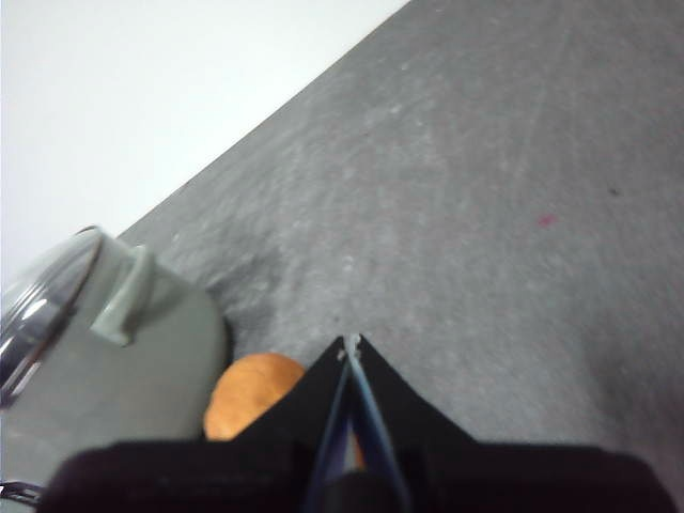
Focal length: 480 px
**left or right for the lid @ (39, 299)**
left

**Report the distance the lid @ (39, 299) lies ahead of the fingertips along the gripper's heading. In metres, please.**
0.275

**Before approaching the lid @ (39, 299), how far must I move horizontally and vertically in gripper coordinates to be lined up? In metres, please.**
0.278 to the left and 0.122 down

